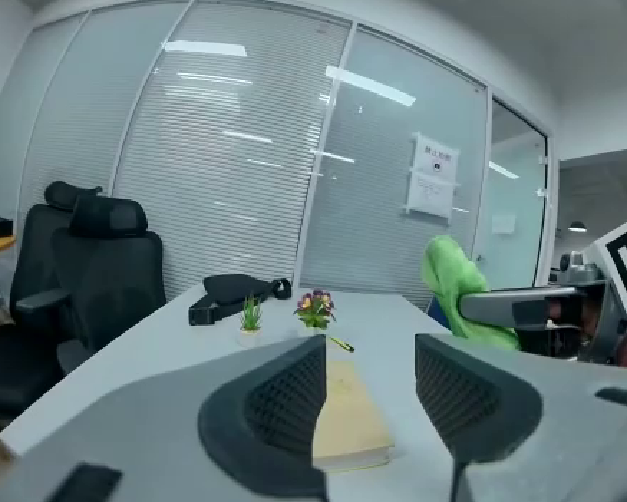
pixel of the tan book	(346, 420)
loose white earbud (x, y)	Not in view.
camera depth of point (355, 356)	545 millimetres.
